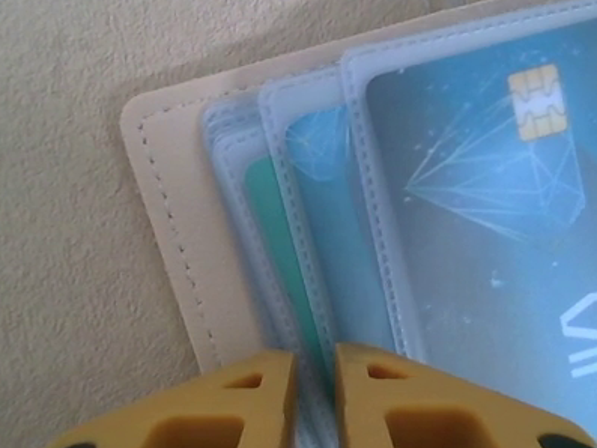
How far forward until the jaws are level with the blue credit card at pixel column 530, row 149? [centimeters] About 1.7 centimeters.
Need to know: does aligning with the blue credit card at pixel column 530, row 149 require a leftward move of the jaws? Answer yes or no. No.
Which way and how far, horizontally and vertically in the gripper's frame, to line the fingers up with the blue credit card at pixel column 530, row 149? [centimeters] 3.5 centimeters to the right, then 3.1 centimeters up.
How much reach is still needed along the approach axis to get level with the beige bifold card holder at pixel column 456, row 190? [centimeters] About 1.3 centimeters.
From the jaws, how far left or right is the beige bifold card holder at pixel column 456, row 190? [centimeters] 2.3 centimeters to the right.
